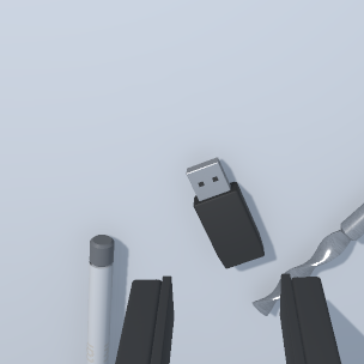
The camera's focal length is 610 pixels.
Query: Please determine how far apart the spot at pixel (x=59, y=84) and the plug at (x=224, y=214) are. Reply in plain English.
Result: Between the spot at pixel (x=59, y=84) and the plug at (x=224, y=214), the distance is 7.2cm.
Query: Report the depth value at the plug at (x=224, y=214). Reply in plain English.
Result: Measured from the camera, the plug at (x=224, y=214) is 21.7cm away.
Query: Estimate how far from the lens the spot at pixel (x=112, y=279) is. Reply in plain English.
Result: By my estimate, the spot at pixel (x=112, y=279) is 24.1cm from the camera.
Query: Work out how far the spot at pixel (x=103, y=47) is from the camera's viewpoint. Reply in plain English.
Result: The camera's distance to the spot at pixel (x=103, y=47) comes out to 19.8cm.
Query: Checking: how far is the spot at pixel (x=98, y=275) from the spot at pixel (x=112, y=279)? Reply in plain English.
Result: The spot at pixel (x=98, y=275) and the spot at pixel (x=112, y=279) are 1.3cm apart.
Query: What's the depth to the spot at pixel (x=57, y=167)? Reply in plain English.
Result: The distance between the lens and the spot at pixel (x=57, y=167) is 21.9cm.
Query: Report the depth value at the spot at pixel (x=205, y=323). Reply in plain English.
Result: The camera sees the spot at pixel (x=205, y=323) at a depth of 25.0cm.
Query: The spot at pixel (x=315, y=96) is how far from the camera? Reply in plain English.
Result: From where the picture was taken, the spot at pixel (x=315, y=96) is about 20.3cm away.
